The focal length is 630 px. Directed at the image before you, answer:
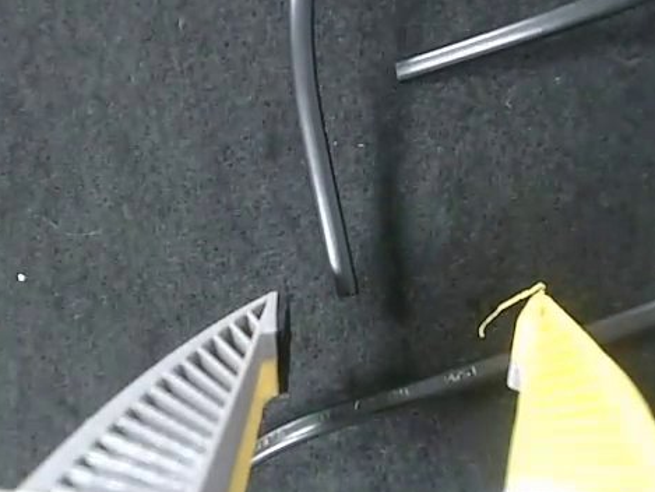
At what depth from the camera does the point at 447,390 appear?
13.8 cm

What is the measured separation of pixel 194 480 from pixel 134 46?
129mm

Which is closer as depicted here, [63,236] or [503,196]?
[503,196]

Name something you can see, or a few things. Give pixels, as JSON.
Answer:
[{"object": "black cable", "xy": [442, 376]}]

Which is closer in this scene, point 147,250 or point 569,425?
point 569,425

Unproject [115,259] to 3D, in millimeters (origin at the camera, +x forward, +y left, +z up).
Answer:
(171, 57, -4)

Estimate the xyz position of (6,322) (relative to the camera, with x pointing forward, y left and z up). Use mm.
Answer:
(182, 91, -22)

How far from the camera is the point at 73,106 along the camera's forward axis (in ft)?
0.59

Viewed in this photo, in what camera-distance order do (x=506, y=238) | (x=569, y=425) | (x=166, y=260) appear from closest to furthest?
(x=569, y=425)
(x=506, y=238)
(x=166, y=260)

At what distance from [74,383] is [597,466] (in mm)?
138

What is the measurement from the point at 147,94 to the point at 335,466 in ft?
0.35

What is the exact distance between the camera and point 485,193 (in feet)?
0.45

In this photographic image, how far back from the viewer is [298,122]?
155 millimetres

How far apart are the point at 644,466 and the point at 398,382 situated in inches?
2.68

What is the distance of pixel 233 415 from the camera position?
98mm

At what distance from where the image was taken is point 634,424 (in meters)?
0.08

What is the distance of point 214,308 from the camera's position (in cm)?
15.9

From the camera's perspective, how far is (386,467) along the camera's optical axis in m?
0.14
